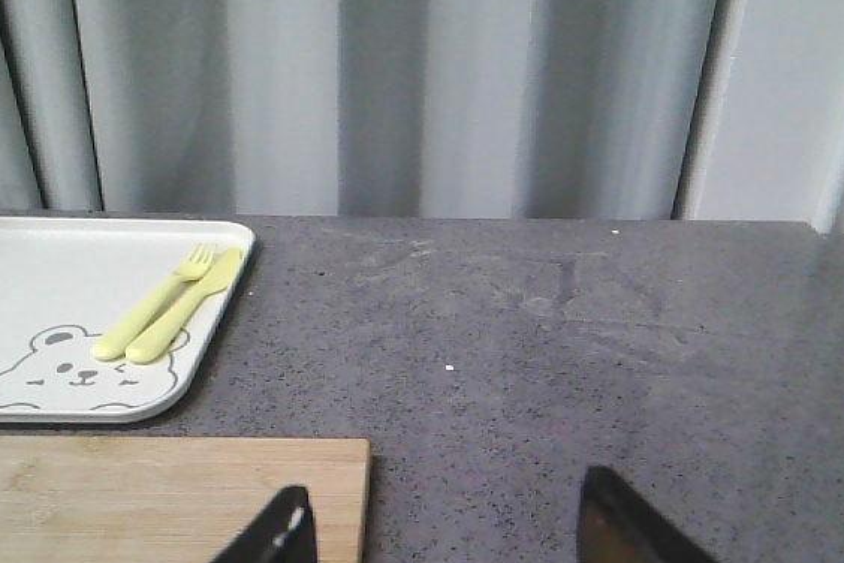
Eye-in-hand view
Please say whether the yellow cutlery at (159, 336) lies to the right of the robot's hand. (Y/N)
N
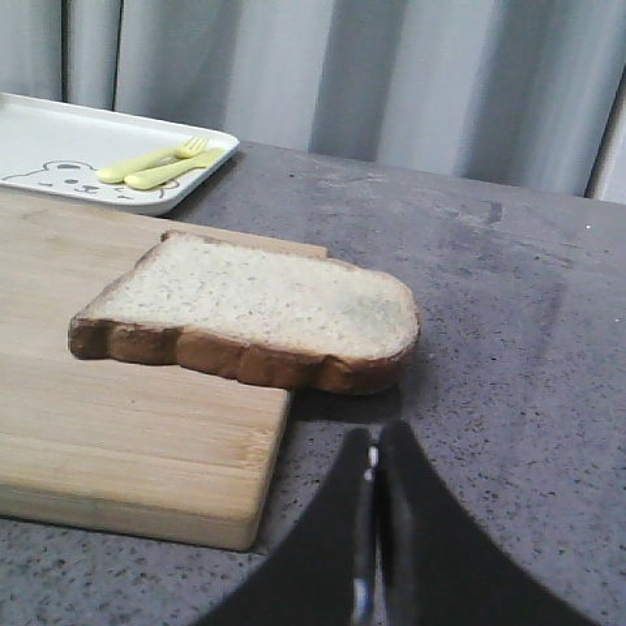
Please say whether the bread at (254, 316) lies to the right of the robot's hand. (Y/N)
N
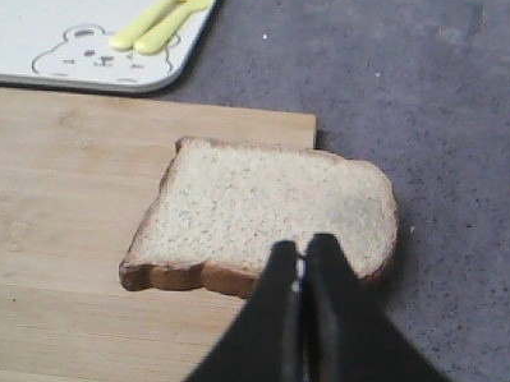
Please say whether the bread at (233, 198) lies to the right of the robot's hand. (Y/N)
N
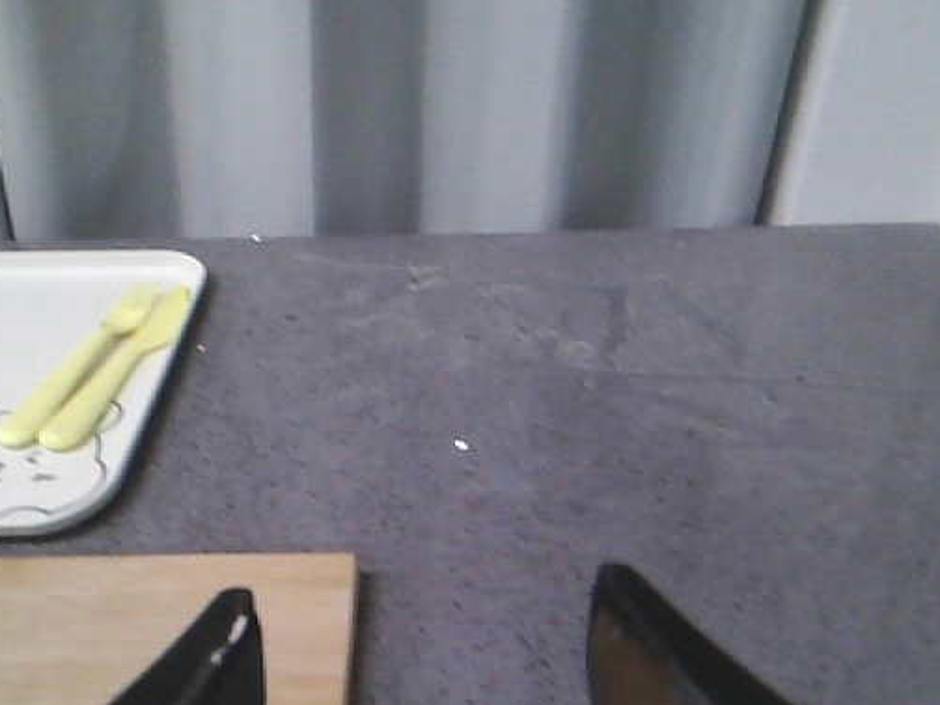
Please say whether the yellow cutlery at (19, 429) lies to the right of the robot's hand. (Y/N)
N
